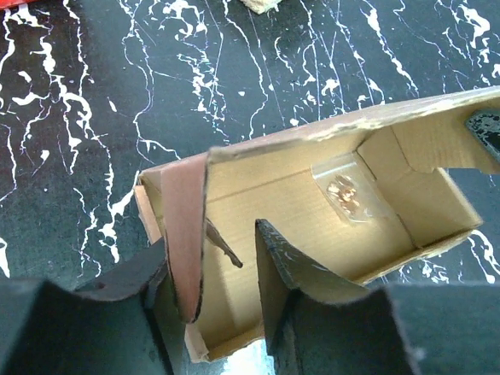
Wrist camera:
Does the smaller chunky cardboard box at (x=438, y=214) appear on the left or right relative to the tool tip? Right
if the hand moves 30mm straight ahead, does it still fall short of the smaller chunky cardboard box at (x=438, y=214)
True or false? True
